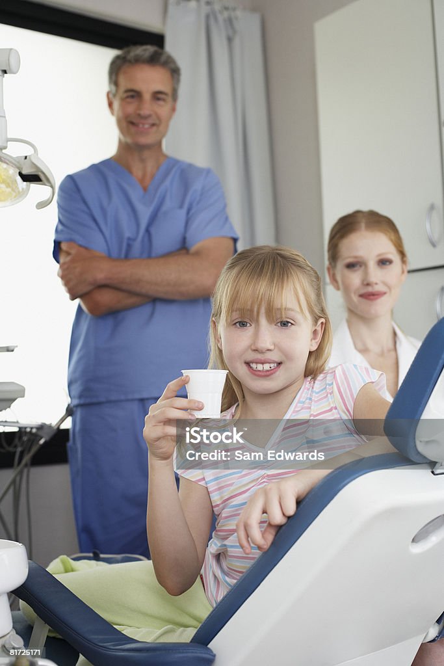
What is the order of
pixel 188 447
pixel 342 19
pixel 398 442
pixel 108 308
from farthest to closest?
pixel 342 19, pixel 108 308, pixel 188 447, pixel 398 442

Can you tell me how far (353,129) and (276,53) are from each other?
0.80 m

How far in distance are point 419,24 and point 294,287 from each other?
1672 millimetres

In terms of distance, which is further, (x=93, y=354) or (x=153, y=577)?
(x=93, y=354)

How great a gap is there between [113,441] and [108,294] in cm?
46

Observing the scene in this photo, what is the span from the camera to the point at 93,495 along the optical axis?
2273 millimetres

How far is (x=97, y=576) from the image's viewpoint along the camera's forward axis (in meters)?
1.28

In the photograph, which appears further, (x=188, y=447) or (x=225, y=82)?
(x=225, y=82)

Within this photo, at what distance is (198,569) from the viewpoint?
119 centimetres

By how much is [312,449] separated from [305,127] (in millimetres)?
2239

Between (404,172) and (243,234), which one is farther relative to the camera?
(243,234)

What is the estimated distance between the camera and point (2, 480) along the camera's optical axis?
2.61m

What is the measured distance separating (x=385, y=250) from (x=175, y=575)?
1430 mm

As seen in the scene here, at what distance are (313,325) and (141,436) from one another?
1143mm

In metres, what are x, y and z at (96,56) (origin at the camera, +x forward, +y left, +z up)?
(2.96, 0.52, 1.14)

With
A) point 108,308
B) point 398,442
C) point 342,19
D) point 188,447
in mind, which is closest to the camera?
point 398,442

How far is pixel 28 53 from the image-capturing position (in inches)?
110

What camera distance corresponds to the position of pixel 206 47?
9.96 ft

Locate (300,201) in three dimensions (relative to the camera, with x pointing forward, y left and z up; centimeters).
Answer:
(313, -34, 57)

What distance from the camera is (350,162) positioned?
267 cm

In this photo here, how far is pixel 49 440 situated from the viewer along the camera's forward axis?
2.73 meters

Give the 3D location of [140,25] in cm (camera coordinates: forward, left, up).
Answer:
(303, 34, 129)

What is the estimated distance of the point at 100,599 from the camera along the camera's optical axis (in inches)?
49.0
